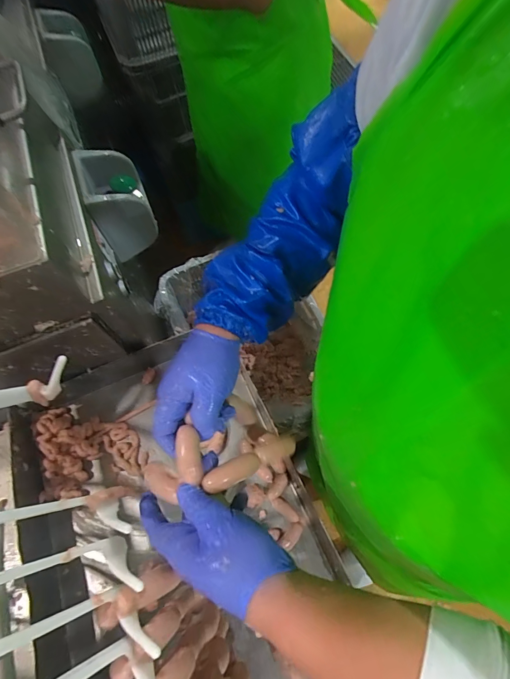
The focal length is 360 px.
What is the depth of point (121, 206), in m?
0.657
